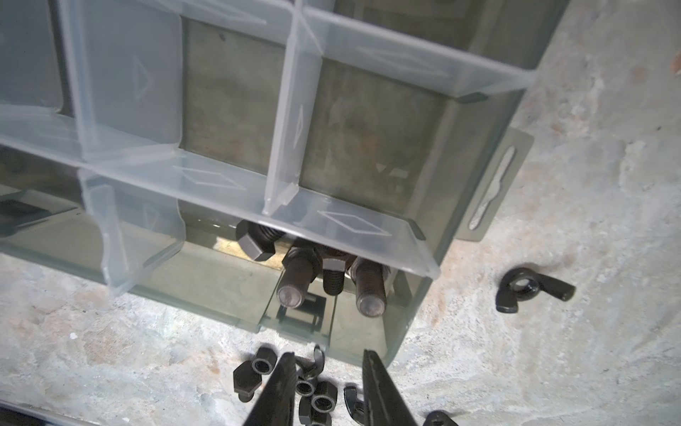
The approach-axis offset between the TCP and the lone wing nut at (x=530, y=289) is 5.4 centimetres.
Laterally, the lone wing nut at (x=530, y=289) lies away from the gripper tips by 12.4 centimetres right.
